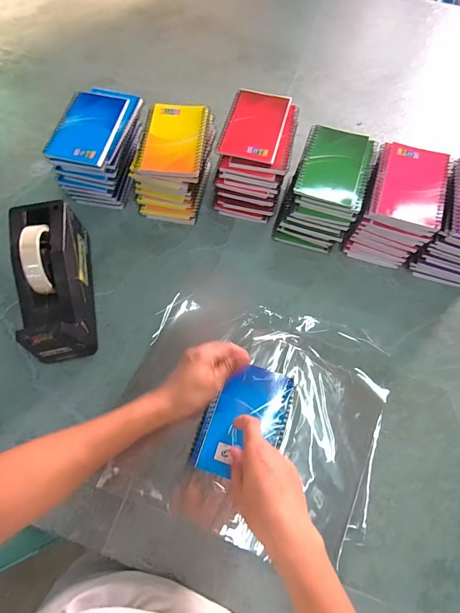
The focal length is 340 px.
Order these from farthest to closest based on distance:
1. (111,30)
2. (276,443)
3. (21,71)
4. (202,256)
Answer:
1. (111,30)
2. (21,71)
3. (202,256)
4. (276,443)

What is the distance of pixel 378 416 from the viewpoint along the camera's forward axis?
444 mm

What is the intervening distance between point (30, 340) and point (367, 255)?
48.6 centimetres

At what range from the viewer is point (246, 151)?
48.8 centimetres

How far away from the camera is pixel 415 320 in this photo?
501mm

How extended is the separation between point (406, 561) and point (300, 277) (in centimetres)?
38.3

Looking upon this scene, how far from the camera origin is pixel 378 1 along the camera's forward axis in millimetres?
828

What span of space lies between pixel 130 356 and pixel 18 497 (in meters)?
0.214

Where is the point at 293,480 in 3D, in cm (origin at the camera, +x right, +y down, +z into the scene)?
(6.0, 16.5, 32.1)

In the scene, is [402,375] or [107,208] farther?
[107,208]

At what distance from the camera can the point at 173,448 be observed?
44.6 centimetres

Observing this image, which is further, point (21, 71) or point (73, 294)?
point (21, 71)

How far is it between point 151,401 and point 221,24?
90.4 centimetres

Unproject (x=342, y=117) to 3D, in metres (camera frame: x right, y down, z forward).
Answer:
(0.220, -0.369, 0.660)

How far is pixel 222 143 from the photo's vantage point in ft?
1.635

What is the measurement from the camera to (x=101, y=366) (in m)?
0.475

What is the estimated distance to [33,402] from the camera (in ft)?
1.521

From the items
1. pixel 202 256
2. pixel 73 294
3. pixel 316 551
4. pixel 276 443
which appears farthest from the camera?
pixel 202 256

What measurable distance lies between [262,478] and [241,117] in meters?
0.488

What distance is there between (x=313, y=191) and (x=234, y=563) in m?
0.482

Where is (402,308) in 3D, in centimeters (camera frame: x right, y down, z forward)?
(26.1, 0.3, 51.0)

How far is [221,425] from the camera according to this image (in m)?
0.395
